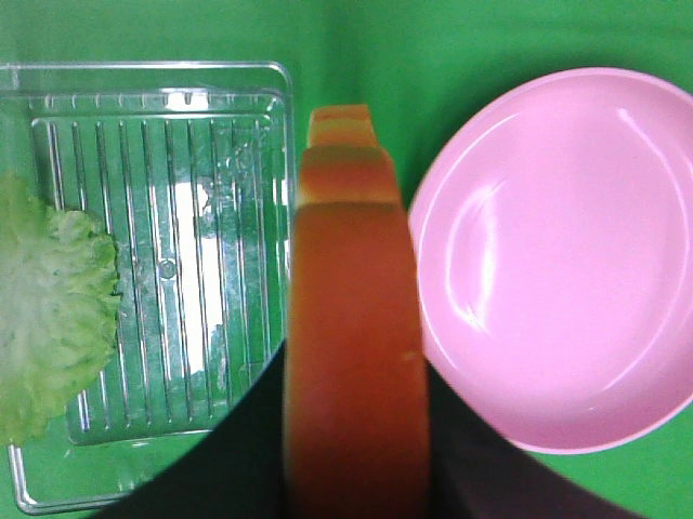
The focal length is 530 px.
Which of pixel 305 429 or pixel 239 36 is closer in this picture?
pixel 305 429

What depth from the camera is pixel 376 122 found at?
0.289 metres

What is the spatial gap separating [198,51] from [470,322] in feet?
0.678

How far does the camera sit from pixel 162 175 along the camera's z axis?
0.277 m

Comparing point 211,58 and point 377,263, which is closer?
point 377,263

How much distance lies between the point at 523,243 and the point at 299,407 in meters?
0.260

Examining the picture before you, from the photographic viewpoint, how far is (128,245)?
0.280 meters

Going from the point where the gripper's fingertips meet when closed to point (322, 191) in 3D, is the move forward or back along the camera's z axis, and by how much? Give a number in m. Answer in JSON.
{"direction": "back", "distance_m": 0.031}

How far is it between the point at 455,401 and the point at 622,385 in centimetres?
28.8

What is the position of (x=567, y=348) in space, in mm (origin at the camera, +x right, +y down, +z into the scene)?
(134, 67, 322)

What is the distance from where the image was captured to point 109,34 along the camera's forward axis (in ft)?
0.867

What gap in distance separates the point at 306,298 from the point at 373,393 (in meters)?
0.016

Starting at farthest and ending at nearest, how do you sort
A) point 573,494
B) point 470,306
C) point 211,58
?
point 470,306 > point 211,58 > point 573,494

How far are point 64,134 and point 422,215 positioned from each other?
0.605ft

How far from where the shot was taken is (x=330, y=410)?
0.230 feet

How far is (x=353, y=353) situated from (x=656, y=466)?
1.214 ft

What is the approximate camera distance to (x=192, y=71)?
0.892 feet

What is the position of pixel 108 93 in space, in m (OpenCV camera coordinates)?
(-0.117, -0.071, 0.267)

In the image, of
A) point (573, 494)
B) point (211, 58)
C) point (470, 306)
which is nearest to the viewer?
point (573, 494)

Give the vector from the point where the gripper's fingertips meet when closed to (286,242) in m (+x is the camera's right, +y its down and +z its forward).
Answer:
(-0.032, -0.028, 0.171)

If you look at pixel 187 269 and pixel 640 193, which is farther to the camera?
pixel 640 193

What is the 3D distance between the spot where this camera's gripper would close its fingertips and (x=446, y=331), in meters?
0.189

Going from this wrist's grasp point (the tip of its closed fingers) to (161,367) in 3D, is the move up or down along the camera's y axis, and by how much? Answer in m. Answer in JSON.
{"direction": "down", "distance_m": 0.040}

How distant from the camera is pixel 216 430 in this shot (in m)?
0.081

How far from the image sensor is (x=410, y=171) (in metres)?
0.297

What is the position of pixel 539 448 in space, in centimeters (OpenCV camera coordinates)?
(10.8, 11.7, 29.8)

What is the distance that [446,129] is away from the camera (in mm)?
296
